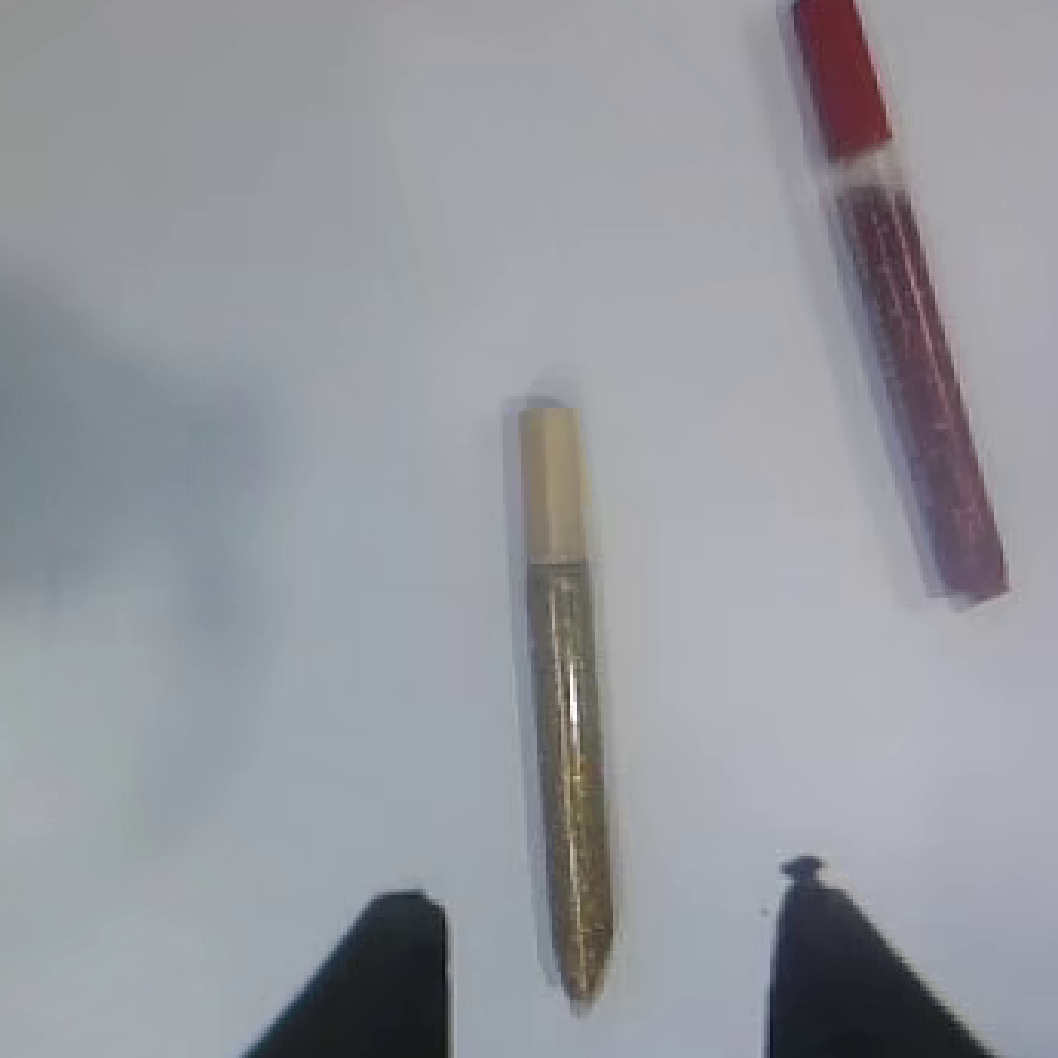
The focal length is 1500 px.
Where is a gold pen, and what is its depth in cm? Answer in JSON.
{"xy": [550, 424], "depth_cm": 30.8}
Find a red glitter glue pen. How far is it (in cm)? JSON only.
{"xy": [869, 185], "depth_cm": 31.5}
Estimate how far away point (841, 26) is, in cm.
30.2
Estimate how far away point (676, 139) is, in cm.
31.3
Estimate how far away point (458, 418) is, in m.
0.317
